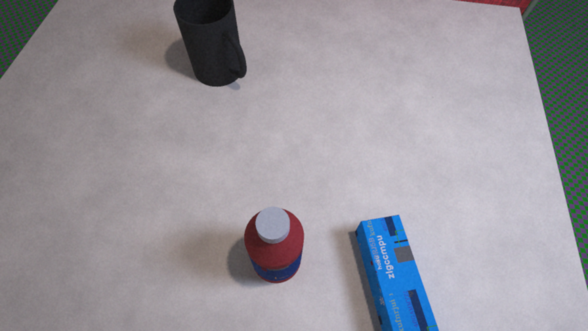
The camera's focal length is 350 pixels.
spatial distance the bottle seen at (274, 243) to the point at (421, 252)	20.9 cm
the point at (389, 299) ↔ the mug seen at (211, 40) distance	38.4 cm
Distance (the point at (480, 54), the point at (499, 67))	3.6 cm
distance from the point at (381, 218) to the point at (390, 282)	7.1 cm
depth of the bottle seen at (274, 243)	31.1 cm
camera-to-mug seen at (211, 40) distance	46.2 cm
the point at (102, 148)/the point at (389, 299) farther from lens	the point at (102, 148)
